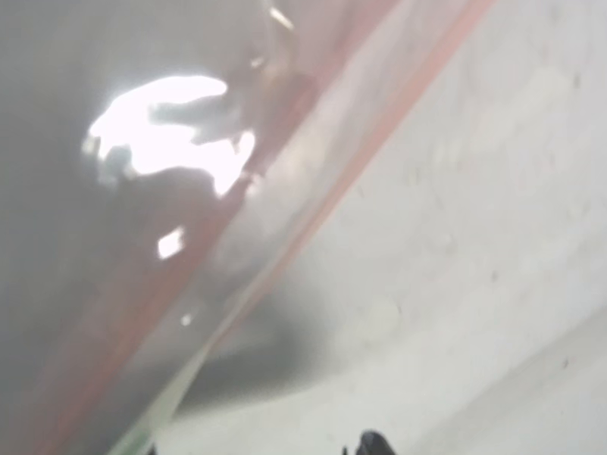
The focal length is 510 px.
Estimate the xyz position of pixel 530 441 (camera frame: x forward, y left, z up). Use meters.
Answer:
(0.180, -0.073, -0.064)

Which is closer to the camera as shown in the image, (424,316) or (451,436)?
(424,316)

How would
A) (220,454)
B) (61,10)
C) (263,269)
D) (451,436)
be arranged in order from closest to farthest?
1. (61,10)
2. (263,269)
3. (220,454)
4. (451,436)

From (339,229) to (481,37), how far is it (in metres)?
0.039

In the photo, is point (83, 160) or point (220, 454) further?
point (220, 454)

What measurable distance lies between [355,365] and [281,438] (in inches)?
0.90

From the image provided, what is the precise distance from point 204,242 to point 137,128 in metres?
0.023

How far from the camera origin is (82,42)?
57 millimetres

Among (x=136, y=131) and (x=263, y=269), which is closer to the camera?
(x=136, y=131)

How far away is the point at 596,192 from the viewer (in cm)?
12.3

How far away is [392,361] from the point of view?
0.124 m

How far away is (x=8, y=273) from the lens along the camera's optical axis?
69 millimetres

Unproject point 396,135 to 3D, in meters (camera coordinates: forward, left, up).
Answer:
(0.089, -0.016, 0.015)

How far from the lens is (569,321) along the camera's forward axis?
0.490ft

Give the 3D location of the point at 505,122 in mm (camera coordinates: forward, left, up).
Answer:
(98, -38, 19)

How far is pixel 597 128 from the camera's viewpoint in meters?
0.112

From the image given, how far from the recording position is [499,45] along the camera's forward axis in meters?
0.088

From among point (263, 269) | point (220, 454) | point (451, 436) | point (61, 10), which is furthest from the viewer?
point (451, 436)

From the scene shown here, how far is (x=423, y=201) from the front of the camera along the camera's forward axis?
10.0 centimetres

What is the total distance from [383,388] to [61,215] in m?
0.087

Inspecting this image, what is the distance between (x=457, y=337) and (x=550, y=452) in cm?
9.2

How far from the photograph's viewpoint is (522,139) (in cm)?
10.3

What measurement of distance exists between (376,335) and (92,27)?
0.084 metres
